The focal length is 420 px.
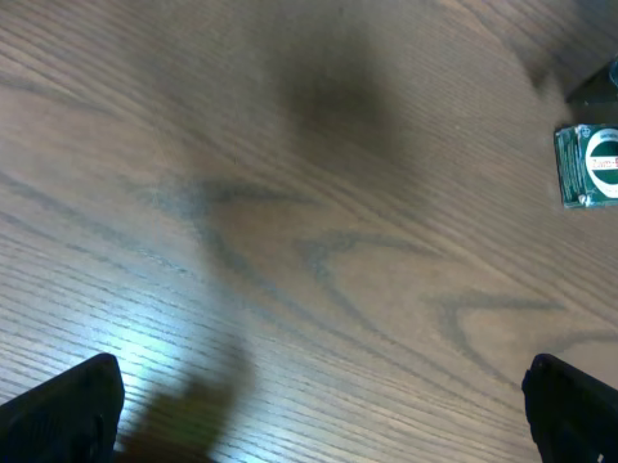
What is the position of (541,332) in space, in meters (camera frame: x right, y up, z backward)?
(0.182, -0.079, -0.321)

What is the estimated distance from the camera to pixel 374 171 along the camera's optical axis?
300mm

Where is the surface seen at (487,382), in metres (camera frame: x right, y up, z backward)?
(0.134, -0.114, -0.309)

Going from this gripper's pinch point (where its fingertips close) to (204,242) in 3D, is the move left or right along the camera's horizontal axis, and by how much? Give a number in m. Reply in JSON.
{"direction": "left", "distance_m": 0.069}

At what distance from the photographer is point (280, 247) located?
0.927ft

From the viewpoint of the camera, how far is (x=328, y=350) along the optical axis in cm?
28.5

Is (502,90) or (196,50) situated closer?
(196,50)

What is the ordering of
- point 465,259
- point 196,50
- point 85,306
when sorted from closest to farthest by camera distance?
point 85,306 → point 196,50 → point 465,259

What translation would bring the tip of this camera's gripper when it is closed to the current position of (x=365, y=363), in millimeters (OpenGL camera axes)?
(38, -58, -195)

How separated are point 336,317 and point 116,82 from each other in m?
0.210

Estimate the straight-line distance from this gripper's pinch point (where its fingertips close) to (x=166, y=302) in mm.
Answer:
193

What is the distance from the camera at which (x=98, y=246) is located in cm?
25.9

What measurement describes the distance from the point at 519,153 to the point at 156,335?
0.299 metres

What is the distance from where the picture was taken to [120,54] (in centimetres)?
26.9

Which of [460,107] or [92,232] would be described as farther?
[460,107]

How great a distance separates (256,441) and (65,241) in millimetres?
175

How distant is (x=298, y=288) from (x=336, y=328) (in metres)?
0.039

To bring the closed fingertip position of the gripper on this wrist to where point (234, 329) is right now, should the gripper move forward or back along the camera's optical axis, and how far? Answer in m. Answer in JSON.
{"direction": "forward", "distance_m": 0.178}

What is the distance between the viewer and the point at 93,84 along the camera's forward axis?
10.41 inches

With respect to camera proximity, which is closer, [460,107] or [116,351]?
[116,351]

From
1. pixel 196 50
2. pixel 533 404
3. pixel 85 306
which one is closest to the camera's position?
pixel 533 404

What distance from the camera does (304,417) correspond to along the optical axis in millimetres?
279

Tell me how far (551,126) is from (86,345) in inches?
14.80

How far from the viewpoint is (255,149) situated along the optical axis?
0.283 metres

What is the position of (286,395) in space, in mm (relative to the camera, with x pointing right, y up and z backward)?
(-15, -109, -278)

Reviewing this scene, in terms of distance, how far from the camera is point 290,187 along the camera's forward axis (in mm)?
286

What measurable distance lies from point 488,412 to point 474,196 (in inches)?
6.42
